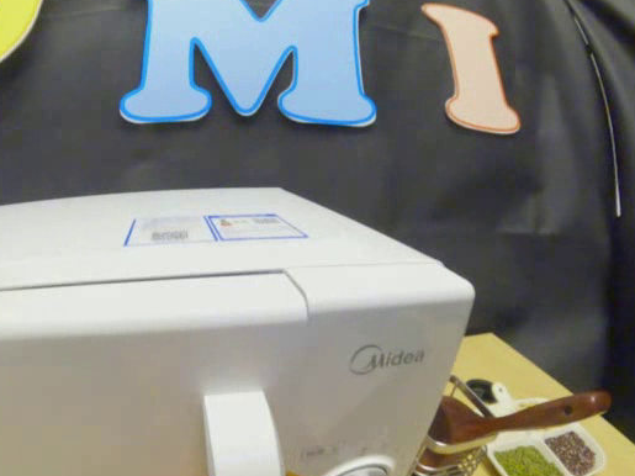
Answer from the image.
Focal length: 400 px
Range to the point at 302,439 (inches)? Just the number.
5.7
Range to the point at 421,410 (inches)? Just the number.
6.7
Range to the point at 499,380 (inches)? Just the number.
19.5
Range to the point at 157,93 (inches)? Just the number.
18.8
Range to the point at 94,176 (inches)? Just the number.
18.3
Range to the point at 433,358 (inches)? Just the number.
6.4
